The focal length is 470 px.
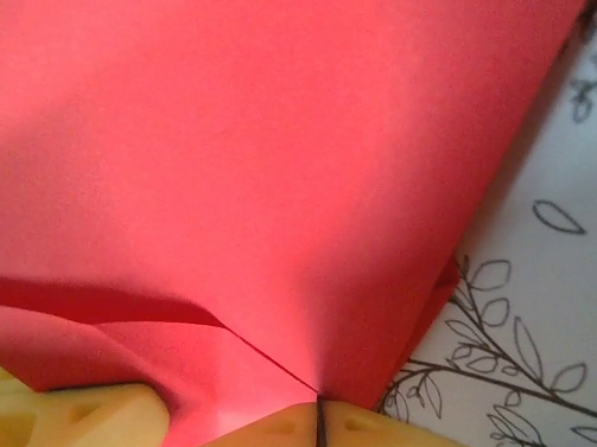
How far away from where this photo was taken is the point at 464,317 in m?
0.061

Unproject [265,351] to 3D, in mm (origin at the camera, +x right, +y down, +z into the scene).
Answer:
(-6, 25, 90)

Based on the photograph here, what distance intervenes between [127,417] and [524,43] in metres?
0.098

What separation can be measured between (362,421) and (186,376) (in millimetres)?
43

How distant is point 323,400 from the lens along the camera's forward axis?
8.6cm

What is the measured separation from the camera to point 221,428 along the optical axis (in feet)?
0.370

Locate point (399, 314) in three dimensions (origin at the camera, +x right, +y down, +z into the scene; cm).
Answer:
(1.5, 1.3, 6.7)

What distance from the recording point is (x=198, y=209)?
2.86 inches

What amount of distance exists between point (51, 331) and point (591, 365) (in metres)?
0.089

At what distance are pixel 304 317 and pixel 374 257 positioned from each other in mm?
21

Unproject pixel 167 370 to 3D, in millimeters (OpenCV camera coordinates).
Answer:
(-28, 32, 100)

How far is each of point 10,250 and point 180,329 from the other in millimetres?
33

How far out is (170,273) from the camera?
0.085 m

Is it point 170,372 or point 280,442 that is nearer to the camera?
point 280,442

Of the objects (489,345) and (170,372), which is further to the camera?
(170,372)

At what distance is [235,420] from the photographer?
10.9 cm

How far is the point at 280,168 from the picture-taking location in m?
0.063

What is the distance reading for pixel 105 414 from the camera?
0.094m

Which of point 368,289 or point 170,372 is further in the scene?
point 170,372

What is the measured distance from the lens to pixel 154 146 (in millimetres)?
67
